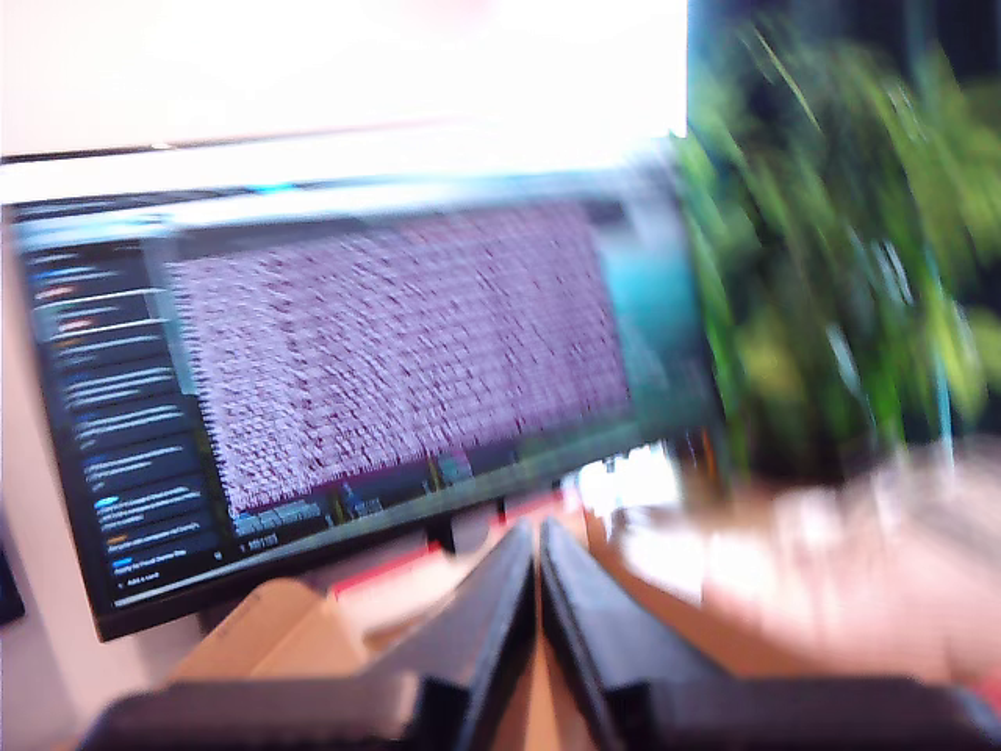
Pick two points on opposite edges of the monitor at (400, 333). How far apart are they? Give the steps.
True span ≈ 54.3 cm
Endpoints: (46, 408), (691, 272)
Apparent span = √((691 - 46)² + (408 - 272)²) = 659 px
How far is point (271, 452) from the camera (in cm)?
52.2
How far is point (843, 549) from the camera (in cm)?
69.1
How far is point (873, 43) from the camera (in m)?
0.79
